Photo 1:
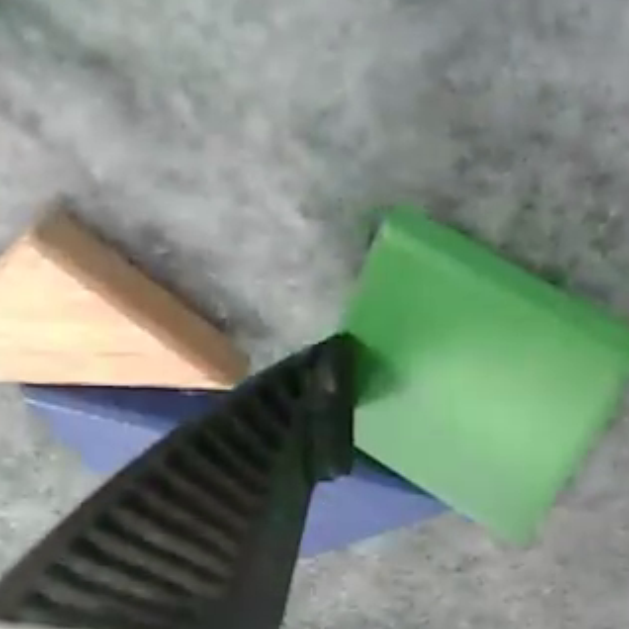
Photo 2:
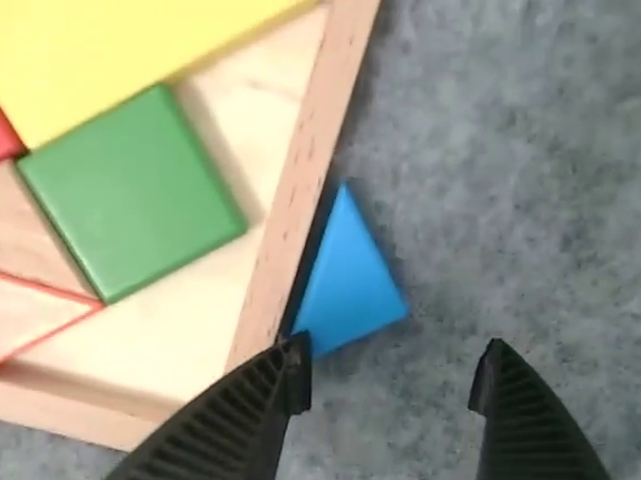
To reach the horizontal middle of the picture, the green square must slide right.
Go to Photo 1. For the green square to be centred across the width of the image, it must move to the left.
